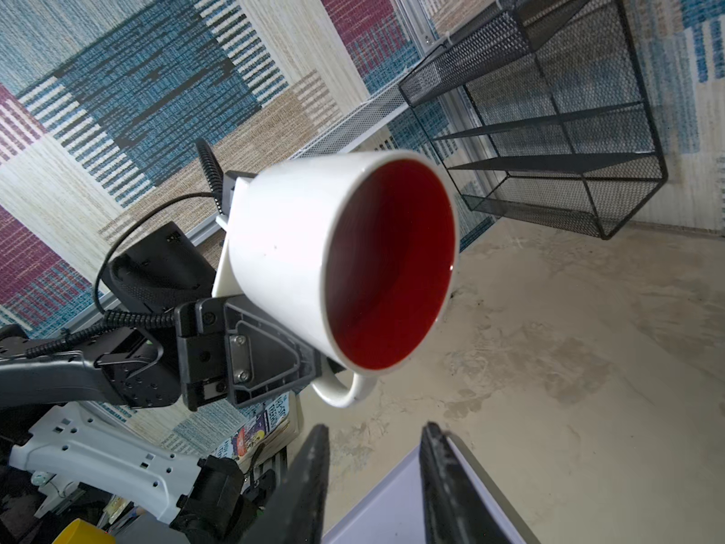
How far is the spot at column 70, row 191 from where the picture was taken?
That's 58.1 cm.
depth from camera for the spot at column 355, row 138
65.5 cm or so.
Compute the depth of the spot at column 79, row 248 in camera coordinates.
Roughly 60.7 cm from the viewpoint.
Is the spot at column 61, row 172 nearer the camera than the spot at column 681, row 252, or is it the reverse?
The spot at column 681, row 252 sits closer.
